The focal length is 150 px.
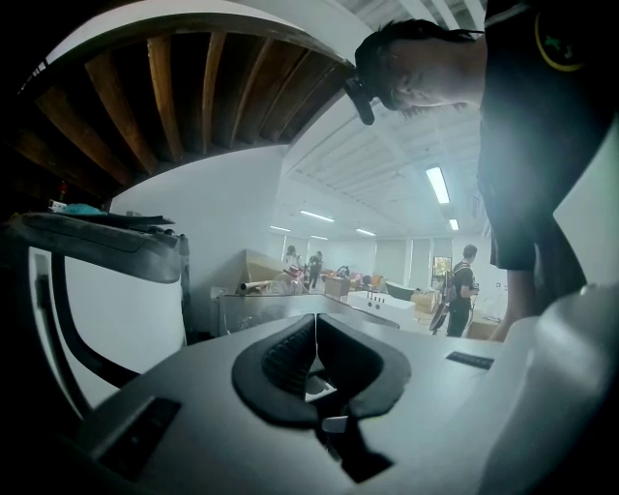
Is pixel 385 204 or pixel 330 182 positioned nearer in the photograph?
pixel 330 182

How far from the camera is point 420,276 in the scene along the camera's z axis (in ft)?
15.36

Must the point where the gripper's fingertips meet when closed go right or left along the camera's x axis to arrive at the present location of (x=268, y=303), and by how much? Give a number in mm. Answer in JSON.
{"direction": "left", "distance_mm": 204}

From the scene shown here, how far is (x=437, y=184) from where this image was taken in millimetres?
1597

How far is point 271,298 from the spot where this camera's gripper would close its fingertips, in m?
0.67

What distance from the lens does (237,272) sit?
152.5 centimetres

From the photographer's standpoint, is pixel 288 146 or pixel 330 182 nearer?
pixel 288 146

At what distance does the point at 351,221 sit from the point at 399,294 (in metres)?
3.22

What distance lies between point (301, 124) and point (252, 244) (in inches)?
60.19

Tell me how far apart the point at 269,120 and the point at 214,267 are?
1.66 metres

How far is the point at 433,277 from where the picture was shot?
4339mm

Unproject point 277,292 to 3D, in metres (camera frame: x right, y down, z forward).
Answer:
(-0.258, 0.364, 1.076)

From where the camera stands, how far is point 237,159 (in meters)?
1.41

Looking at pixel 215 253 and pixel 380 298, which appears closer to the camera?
pixel 215 253

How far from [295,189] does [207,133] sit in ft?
7.59

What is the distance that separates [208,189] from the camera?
4.157 ft

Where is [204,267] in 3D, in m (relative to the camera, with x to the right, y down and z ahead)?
(-1.093, 0.227, 1.302)

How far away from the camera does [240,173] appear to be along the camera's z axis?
146.2 cm

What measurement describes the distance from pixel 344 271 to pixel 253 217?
4353mm

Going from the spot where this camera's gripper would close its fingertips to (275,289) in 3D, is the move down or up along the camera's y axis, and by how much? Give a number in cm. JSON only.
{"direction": "down", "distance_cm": 29.1}

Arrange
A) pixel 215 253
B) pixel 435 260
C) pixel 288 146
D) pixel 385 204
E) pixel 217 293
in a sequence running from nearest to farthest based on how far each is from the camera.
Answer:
pixel 217 293, pixel 215 253, pixel 288 146, pixel 385 204, pixel 435 260

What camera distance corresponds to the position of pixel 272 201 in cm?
176.5

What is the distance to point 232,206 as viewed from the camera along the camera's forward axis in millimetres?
1455

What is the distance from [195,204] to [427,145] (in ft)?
9.30

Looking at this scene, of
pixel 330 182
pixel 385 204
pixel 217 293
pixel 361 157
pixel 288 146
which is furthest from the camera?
pixel 385 204

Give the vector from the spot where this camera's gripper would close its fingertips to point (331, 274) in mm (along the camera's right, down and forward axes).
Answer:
(759, 1018, 5208)

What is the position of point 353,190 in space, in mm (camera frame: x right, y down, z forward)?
(966, -1229, 3101)
